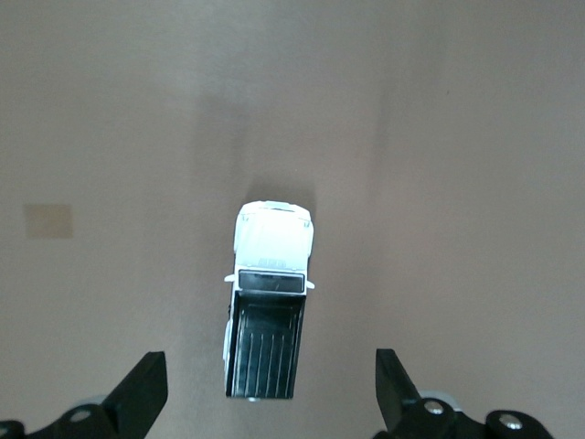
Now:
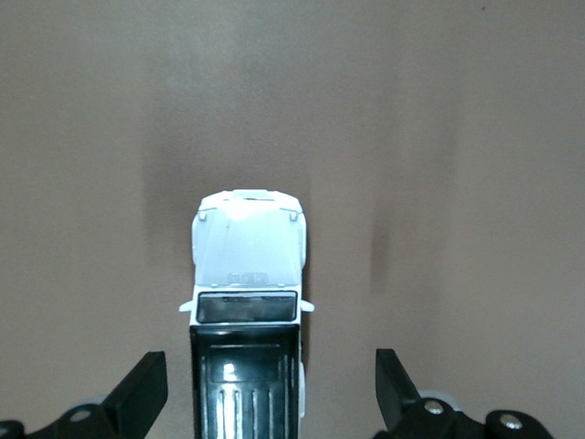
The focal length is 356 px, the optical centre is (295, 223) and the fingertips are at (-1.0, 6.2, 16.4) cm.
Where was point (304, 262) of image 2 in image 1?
[309, 256]
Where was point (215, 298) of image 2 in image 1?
[250, 274]
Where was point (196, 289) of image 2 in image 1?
[237, 267]
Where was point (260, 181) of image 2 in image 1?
[282, 195]
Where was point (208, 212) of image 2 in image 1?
[249, 215]
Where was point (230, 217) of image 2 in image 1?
[264, 220]
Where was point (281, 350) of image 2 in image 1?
[293, 311]
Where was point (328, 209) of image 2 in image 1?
[328, 220]
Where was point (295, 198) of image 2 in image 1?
[308, 211]
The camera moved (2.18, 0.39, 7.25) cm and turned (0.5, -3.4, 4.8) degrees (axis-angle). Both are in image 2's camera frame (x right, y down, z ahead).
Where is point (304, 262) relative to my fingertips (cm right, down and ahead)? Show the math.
In image 1: (309, 256)
Lens distortion: small
Without the rotation = (309, 256) rotated by (-0.5, 3.4, -4.8) degrees = (333, 257)
Parallax in x = 333 − 304 = 29 px
Pixels from centre = 333 − 295 = 38 px
Depth = (focal length × move right − pixels from centre × move ahead) ÷ parallax = (356 × 2.18 − 38 × 7.25) ÷ 29 = (776.08 − 275.5) ÷ 29 = 500.58 ÷ 29 = 17.3 cm
Right of the camera = (x − centre x) × depth ÷ focal length = (304 − 295) × 17.3 ÷ 356 = 0.4 cm
Down from the camera = (y − centre y) × depth ÷ focal length = (262 − 223) × 17.3 ÷ 356 = 1.9 cm
From the fingertips = (right, down, depth) − fingertips = (0.4, 1.9, 17.3) − (-1.0, 6.2, 16.4) = (1.4, -4.3, 0.9) cm
Would the fingertips close on that exact spot? no
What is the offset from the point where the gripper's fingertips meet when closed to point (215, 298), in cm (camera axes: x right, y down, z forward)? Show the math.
In image 1: (250, 274)
Lens distortion: small
Without the rotation = (250, 274) rotated by (-0.5, 3.4, -4.8) degrees = (276, 280)
Parallax in x = 276 − 215 = 61 px
Pixels from centre = 276 − 295 = -19 px
Depth = (focal length × move right − pixels from centre × move ahead) ÷ parallax = (356 × 2.18 − (-19) × 7.25) ÷ 61 = (776.08 − (-137.75)) ÷ 61 = 913.83 ÷ 61 = 15.0 cm
Right of the camera = (x − centre x) × depth ÷ focal length = (215 − 295) × 15.0 ÷ 356 = -3.4 cm
Down from the camera = (y − centre y) × depth ÷ focal length = (298 − 223) × 15.0 ÷ 356 = 3.2 cm
From the fingertips = (right, down, depth) − fingertips = (-3.4, 3.2, 15.0) − (-1.0, 6.2, 16.4) = (-2.4, -3.0, -1.4) cm
Would the fingertips close on that exact spot? no
